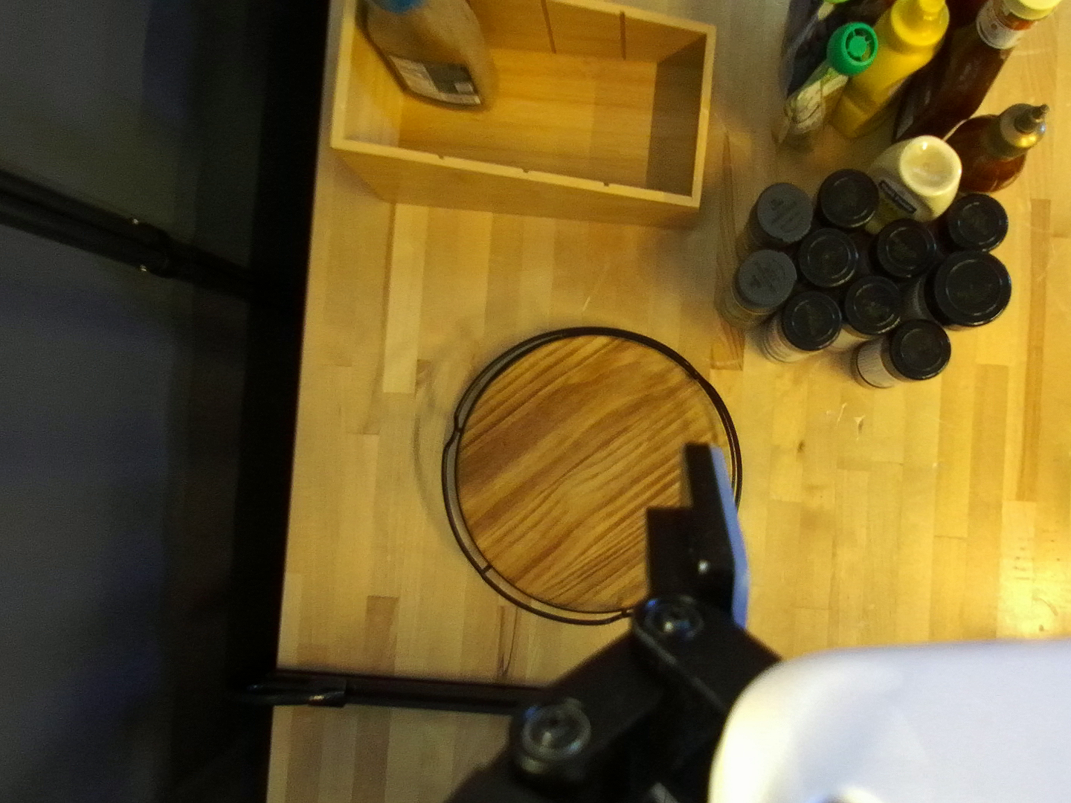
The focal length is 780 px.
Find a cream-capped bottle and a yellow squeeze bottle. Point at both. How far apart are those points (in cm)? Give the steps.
Cream-capped bottle: at (917, 175), depth ≈ 53.7 cm
Yellow squeeze bottle: at (891, 68), depth ≈ 56.2 cm
Gap across the image ≈ 8.6 cm
Depth gap = 56.2 - 53.7 = 2.5 cm
Total distance = √(gap across the image² + depth gap²) = √(8.6² + 2.5²) = 9.0 cm
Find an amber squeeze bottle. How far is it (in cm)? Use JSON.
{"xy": [991, 149], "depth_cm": 53.9}
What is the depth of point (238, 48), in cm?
83.0
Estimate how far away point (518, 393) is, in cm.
65.0
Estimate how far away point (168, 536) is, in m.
0.745
